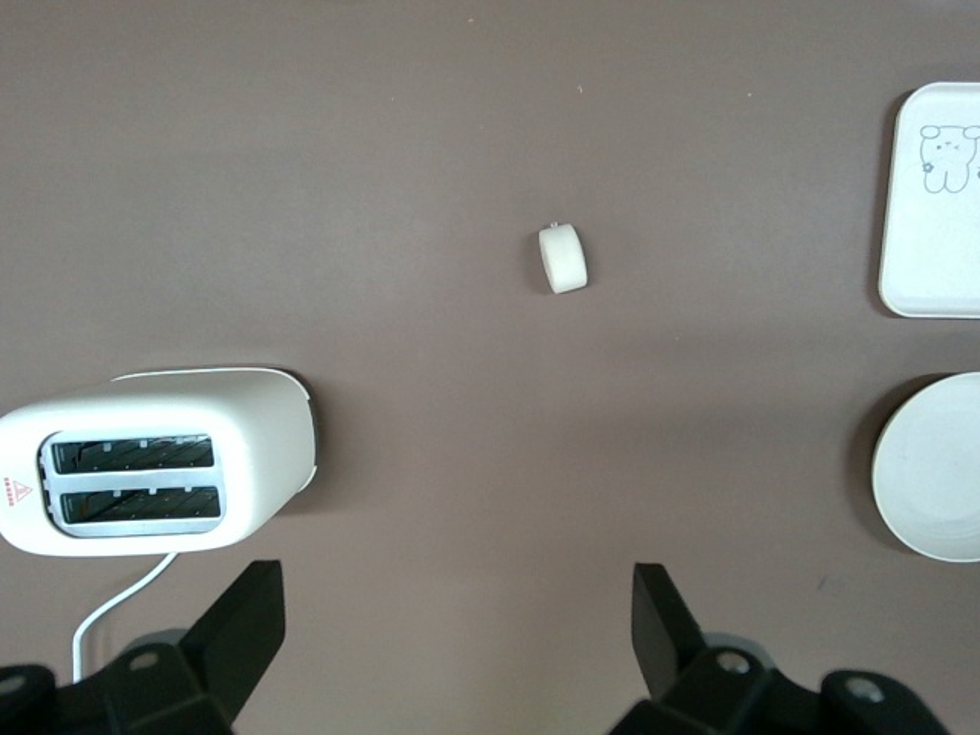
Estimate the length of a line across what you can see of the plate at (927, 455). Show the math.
Real span ≈ 17.4 cm
Opposite edges: (926, 389), (926, 555)
Span in the image = 555 − 389 = 166 px
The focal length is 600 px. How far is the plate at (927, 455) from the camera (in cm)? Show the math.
Distance = focal length × real span / span in the image = 600 × 17.4 / 166 = 62.9 cm
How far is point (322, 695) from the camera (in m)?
0.66
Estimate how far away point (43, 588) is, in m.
0.64
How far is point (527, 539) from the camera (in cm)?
63.1
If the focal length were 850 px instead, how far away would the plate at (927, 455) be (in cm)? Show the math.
Distance = focal length × real span / span in the image = 850 × 17.4 / 166 = 89.1 cm
